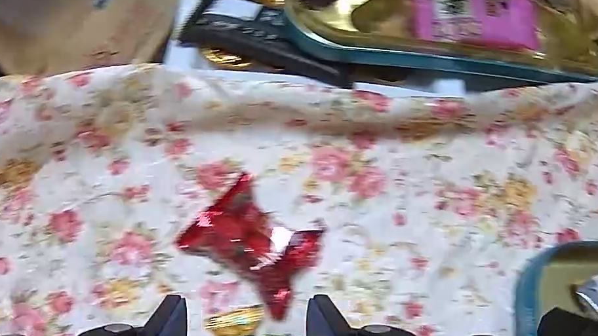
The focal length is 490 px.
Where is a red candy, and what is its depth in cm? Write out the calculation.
Location: (234, 230)
Opposite edges: (210, 207), (296, 272)
Apparent size = √((296 − 210)² + (272 − 207)²) = 108 px
Actual size ≈ 6.9 cm
Depth = focal length × actual size ÷ apparent size = 490 × 6.9 ÷ 108 = 31.3 cm
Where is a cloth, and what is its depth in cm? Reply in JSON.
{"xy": [52, 198], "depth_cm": 34.6}
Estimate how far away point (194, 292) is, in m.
0.318
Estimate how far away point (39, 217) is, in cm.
34.1
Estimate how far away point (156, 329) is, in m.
0.110
